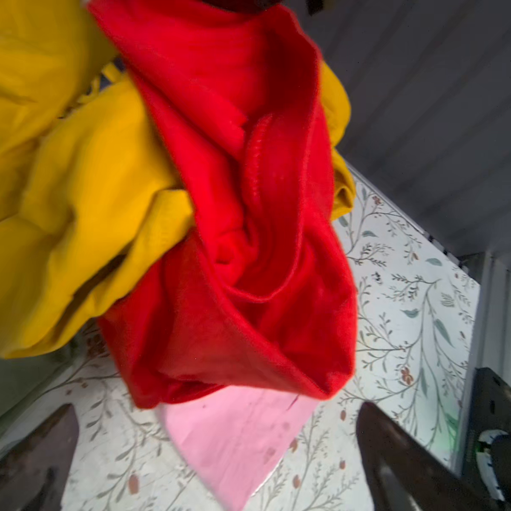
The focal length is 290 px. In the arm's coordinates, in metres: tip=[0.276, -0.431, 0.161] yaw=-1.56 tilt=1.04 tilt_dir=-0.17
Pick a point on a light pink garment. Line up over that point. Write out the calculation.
Light pink garment: pixel (232, 446)
Going straight down, the gripper lands at: (155, 433)
Gap right in the picture ≈ 0.059 m
Gap up in the picture ≈ -0.008 m
Picture right, in the arm's axes = (cos(yaw), sin(yaw)) = (cos(-1.56), sin(-1.56)) = (0.011, -1.000)
Picture up, in the arm's axes = (-sin(yaw), cos(yaw)) = (1.000, 0.011)
Move = gap right × picture right + gap up × picture up = 0.059 × (0.011, -1.000) + (-0.008) × (1.000, 0.011) = (-0.007, -0.059) m
Goal = tip + move = (0.276, -0.431) + (-0.007, -0.059) = (0.269, -0.490) m
Length of the move = √((-0.007)² + (-0.059)²) = 0.059 m
Lined up to begin with (within 0.02 m)? 0.059 ≥ 0.02, so no
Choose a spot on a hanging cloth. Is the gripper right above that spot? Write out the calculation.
Hanging cloth: pixel (249, 222)
Going straight down, the gripper lands at: (155, 433)
Gap right in the picture ≈ 0.014 m
Gap up in the picture ≈ 0.073 m
Picture right, in the arm's axes = (cos(yaw), sin(yaw)) = (cos(-1.56), sin(-1.56)) = (0.011, -1.000)
Picture up, in the arm's axes = (-sin(yaw), cos(yaw)) = (1.000, 0.011)
Move = gap right × picture right + gap up × picture up = 0.014 × (0.011, -1.000) + 0.073 × (1.000, 0.011) = (0.073, -0.013) m
Goal = tip + move = (0.276, -0.431) + (0.073, -0.013) = (0.349, -0.444) m
Length of the move = √(0.073² + (-0.013)²) = 0.074 m
Lined up (within 0.02 m)? 0.074 ≥ 0.02, so no
